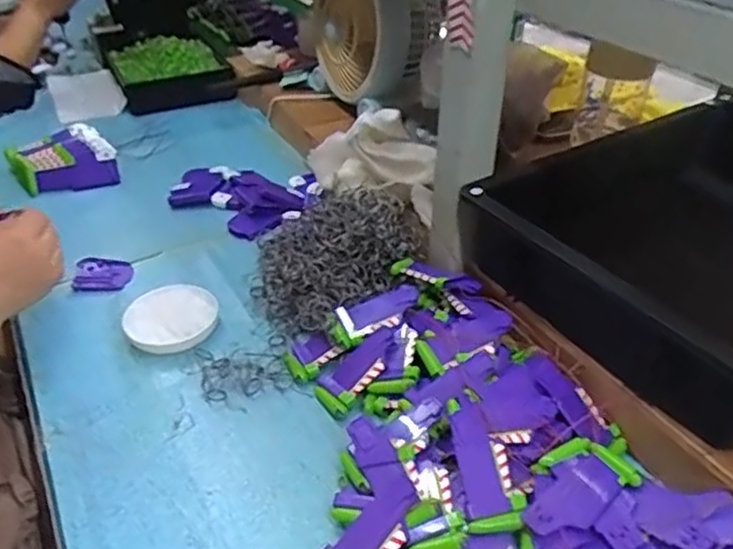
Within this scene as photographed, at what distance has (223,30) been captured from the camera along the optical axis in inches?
63.55

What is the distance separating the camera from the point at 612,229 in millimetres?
756

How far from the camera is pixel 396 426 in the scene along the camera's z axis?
508 millimetres

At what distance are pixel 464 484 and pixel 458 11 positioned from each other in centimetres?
37.5

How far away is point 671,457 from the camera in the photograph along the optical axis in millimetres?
503

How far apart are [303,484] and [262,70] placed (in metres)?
0.840

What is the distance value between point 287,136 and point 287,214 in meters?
0.323

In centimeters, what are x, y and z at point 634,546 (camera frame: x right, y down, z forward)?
(18.3, 18.7, 42.5)

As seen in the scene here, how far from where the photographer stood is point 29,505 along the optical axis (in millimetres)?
610

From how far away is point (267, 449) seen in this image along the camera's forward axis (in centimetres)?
53.4

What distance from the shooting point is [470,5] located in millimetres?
498

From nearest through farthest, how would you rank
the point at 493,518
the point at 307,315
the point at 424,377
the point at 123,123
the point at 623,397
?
the point at 493,518 < the point at 623,397 < the point at 424,377 < the point at 307,315 < the point at 123,123

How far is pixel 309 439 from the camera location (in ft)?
1.772

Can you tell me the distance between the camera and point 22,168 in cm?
90.7

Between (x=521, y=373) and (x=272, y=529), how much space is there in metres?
0.240

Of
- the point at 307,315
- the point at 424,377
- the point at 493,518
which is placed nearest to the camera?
the point at 493,518

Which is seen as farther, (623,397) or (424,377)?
(424,377)

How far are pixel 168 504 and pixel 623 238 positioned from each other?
23.36 inches

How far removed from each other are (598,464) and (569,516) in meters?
0.049

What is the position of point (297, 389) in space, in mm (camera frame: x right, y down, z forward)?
(-63, 106, 582)

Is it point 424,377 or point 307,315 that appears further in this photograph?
point 307,315

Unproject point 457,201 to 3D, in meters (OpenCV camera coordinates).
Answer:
(0.089, -0.072, 0.611)

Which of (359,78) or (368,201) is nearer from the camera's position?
(368,201)
